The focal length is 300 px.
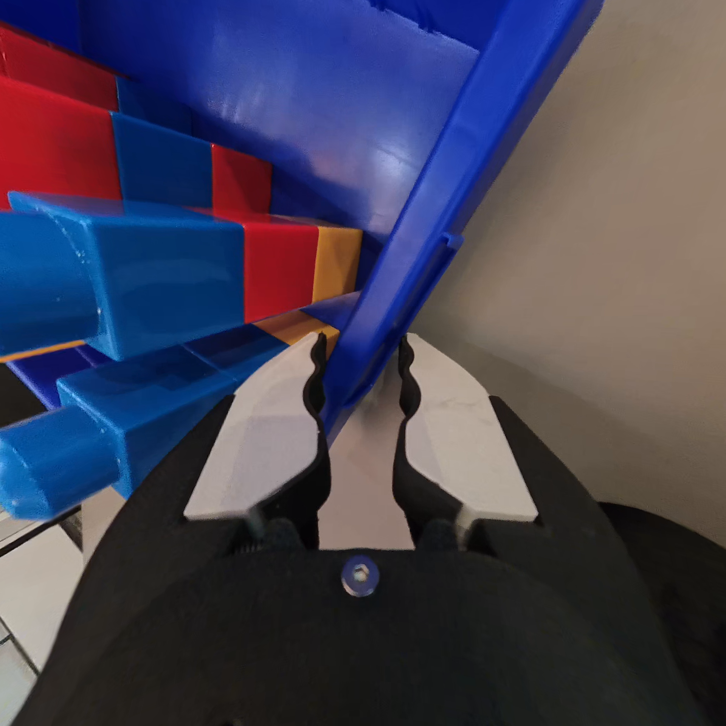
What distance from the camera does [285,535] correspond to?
5.7 cm

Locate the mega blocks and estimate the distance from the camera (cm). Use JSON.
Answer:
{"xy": [197, 252], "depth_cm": 8.1}

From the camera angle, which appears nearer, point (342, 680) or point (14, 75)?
point (342, 680)

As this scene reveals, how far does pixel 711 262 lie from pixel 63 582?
16.818ft

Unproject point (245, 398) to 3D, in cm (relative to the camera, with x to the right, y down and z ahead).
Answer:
(-3.5, 1.1, 9.0)

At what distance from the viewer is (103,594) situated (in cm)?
5.0

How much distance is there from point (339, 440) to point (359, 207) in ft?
0.465

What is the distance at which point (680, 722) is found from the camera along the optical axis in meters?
0.039

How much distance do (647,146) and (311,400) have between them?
13.8 cm

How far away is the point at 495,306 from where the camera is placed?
0.137 m

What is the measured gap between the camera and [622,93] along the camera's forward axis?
0.099 m

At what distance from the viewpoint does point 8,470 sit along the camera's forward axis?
0.232ft

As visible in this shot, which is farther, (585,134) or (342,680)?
(585,134)

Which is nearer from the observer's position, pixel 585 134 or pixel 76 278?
pixel 76 278

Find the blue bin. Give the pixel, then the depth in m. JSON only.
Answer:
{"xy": [314, 97], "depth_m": 0.140}

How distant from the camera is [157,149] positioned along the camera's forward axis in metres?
0.111

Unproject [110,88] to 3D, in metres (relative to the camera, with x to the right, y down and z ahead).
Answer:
(-0.116, -0.126, 0.140)

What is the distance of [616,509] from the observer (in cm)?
13.6
